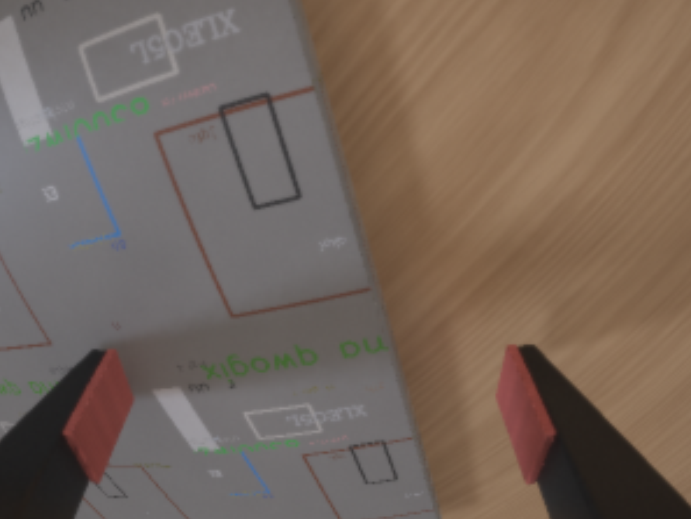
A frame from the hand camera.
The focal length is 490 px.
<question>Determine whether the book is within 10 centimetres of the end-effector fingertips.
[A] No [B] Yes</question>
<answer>[B]</answer>
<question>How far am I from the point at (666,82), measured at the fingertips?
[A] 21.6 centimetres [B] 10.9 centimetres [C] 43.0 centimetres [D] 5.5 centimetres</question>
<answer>[B]</answer>
